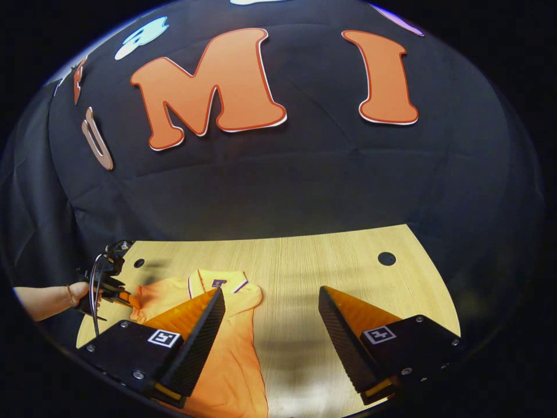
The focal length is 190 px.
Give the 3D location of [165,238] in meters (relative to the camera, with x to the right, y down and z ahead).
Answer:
(-0.459, 0.133, 0.648)

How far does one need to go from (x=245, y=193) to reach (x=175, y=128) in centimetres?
26.6

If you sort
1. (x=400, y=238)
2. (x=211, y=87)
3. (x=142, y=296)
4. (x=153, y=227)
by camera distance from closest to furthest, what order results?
(x=211, y=87) < (x=142, y=296) < (x=400, y=238) < (x=153, y=227)

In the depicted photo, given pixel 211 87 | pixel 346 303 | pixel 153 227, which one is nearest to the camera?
pixel 346 303

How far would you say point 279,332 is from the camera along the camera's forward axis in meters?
0.304

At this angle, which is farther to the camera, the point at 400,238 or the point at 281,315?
the point at 400,238

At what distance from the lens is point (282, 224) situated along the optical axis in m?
0.563

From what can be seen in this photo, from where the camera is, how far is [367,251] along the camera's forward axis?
1.591 feet

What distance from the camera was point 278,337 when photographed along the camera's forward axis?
0.960 feet

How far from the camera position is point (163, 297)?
1.289 ft

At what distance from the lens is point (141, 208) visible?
0.548 metres

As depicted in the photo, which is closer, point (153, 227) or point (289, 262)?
point (289, 262)

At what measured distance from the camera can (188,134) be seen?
14.61 inches

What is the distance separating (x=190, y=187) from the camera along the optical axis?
0.483 m

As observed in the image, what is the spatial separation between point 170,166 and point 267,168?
0.266 meters

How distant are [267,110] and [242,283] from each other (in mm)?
462

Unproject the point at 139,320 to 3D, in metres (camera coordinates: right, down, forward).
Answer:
(-0.368, 0.339, 0.303)

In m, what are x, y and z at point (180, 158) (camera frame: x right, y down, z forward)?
(-0.251, -0.151, 0.416)

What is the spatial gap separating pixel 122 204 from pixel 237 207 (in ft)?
1.590

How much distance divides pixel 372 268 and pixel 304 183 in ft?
1.027

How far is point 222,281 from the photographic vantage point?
453 millimetres

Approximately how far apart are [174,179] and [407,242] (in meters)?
0.734

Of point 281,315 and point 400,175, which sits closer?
point 281,315
